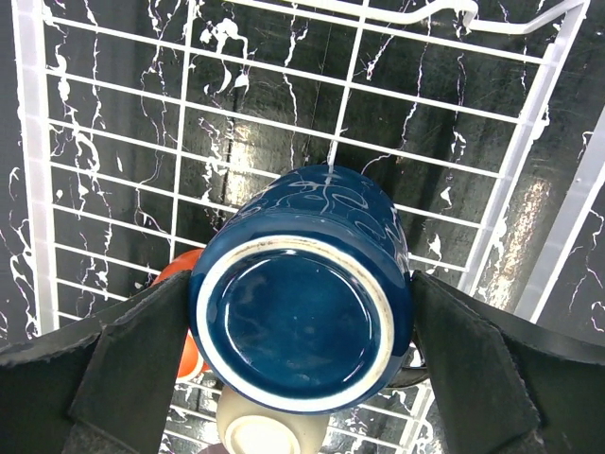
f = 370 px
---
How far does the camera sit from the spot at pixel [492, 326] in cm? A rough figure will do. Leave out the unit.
9
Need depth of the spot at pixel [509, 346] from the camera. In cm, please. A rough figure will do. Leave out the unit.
8
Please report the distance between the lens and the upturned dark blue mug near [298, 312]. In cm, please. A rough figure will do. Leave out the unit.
12
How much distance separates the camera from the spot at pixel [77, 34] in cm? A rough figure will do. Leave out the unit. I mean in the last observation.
24
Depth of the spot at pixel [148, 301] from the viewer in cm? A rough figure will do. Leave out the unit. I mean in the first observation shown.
11
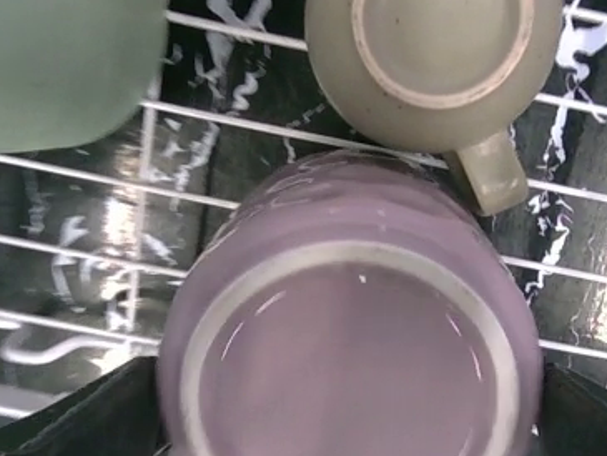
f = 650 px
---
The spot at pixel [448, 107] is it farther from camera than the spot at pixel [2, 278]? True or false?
false
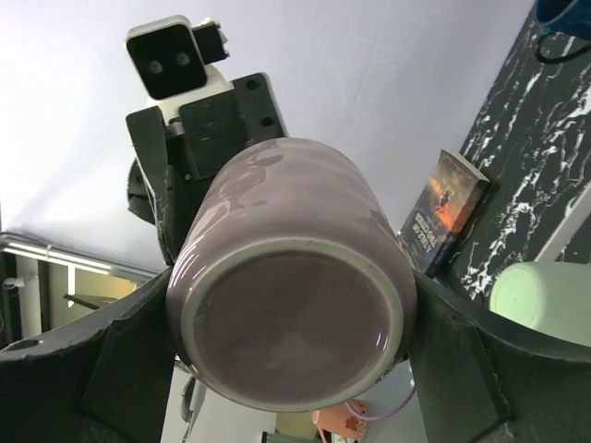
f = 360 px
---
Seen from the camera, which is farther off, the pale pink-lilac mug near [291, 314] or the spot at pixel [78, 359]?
pale pink-lilac mug near [291, 314]
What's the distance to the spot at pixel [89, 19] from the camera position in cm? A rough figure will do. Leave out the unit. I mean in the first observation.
23
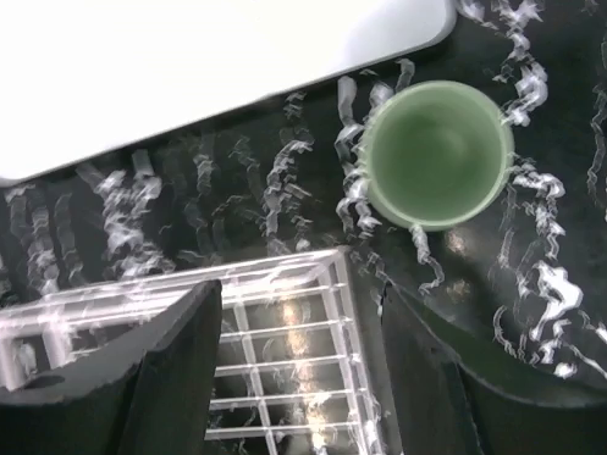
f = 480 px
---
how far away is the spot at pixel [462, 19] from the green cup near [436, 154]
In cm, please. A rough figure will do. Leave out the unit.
10
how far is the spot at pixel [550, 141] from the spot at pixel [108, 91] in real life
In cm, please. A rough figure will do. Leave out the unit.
32
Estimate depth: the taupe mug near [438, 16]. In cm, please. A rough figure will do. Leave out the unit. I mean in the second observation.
15
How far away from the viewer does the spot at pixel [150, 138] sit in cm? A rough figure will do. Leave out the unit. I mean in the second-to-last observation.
21
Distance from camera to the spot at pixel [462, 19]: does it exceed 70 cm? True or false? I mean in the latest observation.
false
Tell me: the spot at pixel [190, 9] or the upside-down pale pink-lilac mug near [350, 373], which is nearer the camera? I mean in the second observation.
upside-down pale pink-lilac mug near [350, 373]
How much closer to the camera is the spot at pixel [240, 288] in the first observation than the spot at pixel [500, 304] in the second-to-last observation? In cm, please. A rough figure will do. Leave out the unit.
13
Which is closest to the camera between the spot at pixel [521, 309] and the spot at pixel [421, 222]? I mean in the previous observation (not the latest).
spot at pixel [521, 309]
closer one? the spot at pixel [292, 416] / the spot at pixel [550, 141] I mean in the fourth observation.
spot at pixel [550, 141]
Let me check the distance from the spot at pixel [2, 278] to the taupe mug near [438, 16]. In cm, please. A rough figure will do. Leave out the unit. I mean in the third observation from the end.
20
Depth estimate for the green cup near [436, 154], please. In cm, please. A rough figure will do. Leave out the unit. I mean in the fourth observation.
36
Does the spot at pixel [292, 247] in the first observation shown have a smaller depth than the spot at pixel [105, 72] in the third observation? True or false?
true
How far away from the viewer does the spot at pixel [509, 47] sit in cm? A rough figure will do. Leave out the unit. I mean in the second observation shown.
15
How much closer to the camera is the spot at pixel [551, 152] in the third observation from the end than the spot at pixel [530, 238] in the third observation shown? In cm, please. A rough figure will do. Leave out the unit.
20
